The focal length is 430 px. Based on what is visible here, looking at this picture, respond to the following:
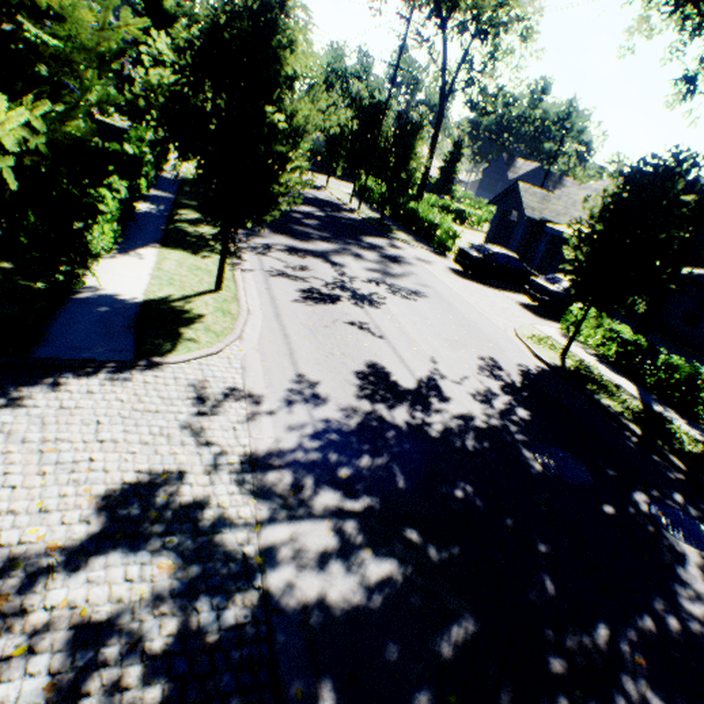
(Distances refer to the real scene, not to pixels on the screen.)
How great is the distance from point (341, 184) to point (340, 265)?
3454 cm

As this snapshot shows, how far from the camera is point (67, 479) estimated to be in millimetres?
4878

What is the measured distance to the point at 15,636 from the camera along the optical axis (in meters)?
3.47

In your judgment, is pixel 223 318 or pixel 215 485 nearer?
pixel 215 485

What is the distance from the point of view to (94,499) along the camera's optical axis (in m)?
4.72

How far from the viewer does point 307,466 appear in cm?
605

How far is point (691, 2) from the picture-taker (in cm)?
1175

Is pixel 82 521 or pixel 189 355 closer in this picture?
pixel 82 521

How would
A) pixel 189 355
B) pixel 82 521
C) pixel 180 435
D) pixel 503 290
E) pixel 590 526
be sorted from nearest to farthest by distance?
1. pixel 82 521
2. pixel 180 435
3. pixel 590 526
4. pixel 189 355
5. pixel 503 290

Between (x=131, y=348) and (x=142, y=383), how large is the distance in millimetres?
1011

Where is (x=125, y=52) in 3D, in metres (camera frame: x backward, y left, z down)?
(-6.39, 3.16, -4.21)

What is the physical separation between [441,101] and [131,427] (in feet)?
116

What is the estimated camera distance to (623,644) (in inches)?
188

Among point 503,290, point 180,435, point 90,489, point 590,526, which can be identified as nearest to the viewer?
point 90,489

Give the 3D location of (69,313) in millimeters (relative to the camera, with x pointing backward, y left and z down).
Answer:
(-7912, 4885, -672)

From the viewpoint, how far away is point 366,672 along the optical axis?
12.7 ft

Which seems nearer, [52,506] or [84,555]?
[84,555]

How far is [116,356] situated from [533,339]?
12.5 m

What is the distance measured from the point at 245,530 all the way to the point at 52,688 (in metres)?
1.96

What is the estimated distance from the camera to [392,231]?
26998 millimetres

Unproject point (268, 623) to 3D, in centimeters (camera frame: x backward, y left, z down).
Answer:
(-403, 76, 250)

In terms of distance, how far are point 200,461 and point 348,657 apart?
289 cm

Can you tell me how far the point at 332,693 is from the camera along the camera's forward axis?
11.9 ft
